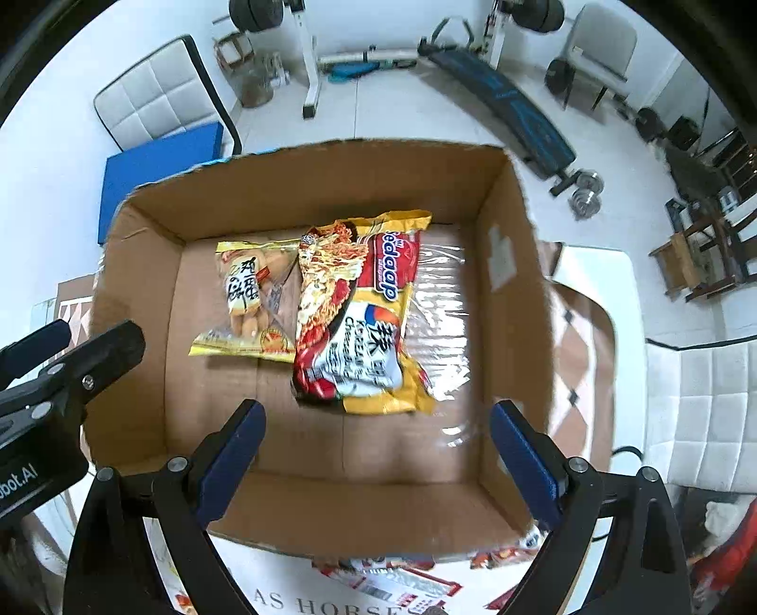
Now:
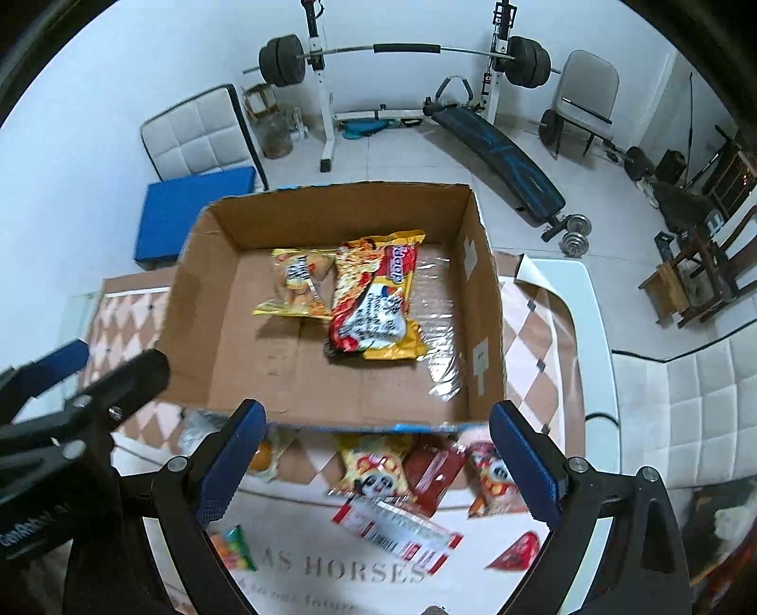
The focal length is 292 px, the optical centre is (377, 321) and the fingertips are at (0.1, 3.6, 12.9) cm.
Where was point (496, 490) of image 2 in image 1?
[502, 553]
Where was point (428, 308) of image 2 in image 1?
[433, 329]
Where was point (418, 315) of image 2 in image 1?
[420, 339]
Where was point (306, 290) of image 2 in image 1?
[258, 311]
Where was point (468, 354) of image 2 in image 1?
[487, 398]
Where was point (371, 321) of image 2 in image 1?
[350, 361]
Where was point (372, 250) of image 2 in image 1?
[351, 241]
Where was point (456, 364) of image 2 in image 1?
[470, 413]
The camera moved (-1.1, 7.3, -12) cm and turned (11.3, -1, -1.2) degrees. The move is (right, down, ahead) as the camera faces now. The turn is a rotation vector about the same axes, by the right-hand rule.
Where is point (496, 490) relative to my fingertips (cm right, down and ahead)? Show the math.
In image 1: (502, 553)
Lens distortion: too large to triangulate
Depth by eye: about 26.6 cm
Right of the camera: about 13.4 cm
Down from the camera: about 19.0 cm
Offset = (right, down, depth) - fingertips = (13.4, 19.0, 26.6) - (0.1, 3.6, 12.9) = (13.3, 15.4, 13.7) cm
Between the fingers? no
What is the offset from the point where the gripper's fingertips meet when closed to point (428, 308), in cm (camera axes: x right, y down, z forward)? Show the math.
In image 1: (433, 329)
Lens distortion: small
With the camera's turn undone = (433, 329) rotated by (-11.3, 1, 1.2) degrees = (439, 389)
Shift in y = 389 - 308 = 81 px
Pixels from centre = 389 - 321 = 68 px
Depth = (focal length * move down - pixels from centre * move ahead) / shift = (292 * 7.3 - 68 * (-12)) / 81 = (2131.6 - (-816)) / 81 = 2947.6 / 81 = 36.4 cm
Right of the camera = (x - centre x) * depth / focal length = (428 - 377) * 36.4 / 292 = 6.4 cm
Down from the camera = (y - centre y) * depth / focal length = (308 - 321) * 36.4 / 292 = -1.6 cm
Offset = (right, down, depth) - fingertips = (6.4, -1.6, 36.4) - (0.1, 3.6, 12.9) = (6.3, -5.2, 23.5) cm
Between the fingers? no
